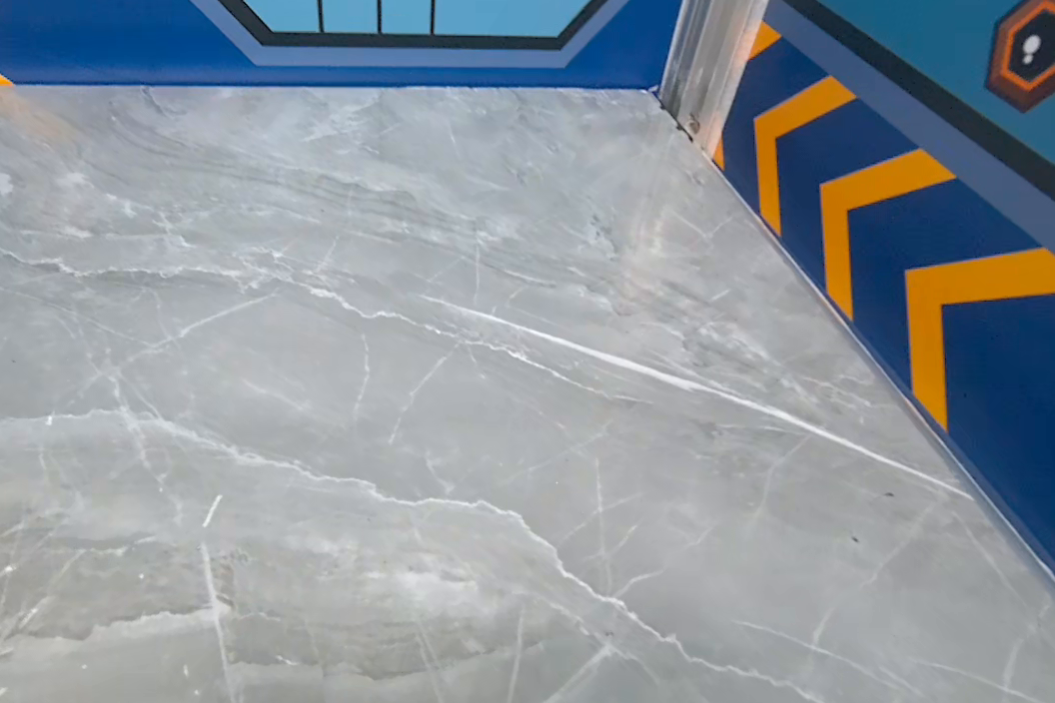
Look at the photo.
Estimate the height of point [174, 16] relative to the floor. 21 millimetres
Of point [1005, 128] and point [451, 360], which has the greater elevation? Point [1005, 128]
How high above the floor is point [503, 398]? 0 millimetres
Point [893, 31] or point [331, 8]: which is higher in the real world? Point [893, 31]
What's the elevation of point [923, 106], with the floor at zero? 61 millimetres
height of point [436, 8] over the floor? 29 millimetres
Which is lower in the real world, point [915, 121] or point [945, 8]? Point [915, 121]
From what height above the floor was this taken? 189 millimetres
